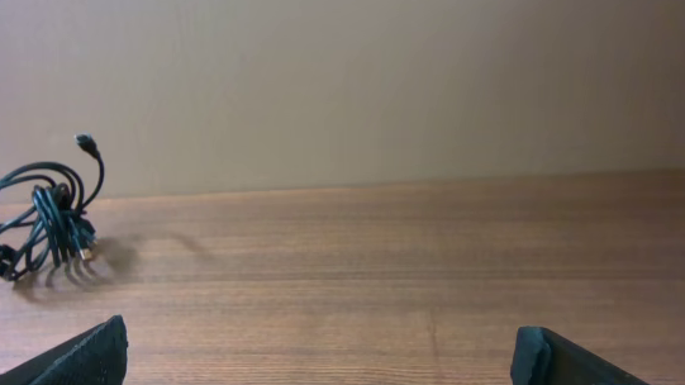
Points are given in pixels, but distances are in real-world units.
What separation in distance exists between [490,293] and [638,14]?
1.364 ft

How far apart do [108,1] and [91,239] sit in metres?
0.315

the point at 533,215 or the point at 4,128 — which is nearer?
the point at 533,215

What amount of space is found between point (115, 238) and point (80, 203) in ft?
0.294

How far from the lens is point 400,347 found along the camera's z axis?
0.337 meters

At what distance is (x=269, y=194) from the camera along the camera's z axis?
62.2 centimetres

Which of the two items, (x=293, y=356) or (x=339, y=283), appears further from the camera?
(x=339, y=283)

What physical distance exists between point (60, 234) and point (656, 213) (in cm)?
68.2

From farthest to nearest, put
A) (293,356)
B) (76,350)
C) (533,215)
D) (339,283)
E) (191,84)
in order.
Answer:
(191,84), (533,215), (339,283), (293,356), (76,350)

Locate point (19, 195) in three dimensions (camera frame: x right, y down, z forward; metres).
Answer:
(-0.534, 0.005, 0.652)

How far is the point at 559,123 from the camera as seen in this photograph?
0.592 metres

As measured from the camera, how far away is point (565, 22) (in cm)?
53.2

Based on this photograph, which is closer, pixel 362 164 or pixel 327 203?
pixel 327 203

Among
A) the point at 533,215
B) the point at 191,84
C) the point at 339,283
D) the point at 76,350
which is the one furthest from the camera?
the point at 191,84

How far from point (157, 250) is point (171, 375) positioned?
211 millimetres

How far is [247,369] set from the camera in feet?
1.062

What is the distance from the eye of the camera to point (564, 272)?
0.413m

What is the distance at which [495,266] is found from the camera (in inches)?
16.89

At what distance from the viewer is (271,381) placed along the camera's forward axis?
31.1 centimetres

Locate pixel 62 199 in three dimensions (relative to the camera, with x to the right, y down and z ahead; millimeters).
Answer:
(-308, 8, 437)

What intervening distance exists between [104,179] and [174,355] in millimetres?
417

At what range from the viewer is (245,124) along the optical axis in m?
0.599

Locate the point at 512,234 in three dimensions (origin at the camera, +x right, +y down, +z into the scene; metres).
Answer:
(0.195, 0.049, 0.480)
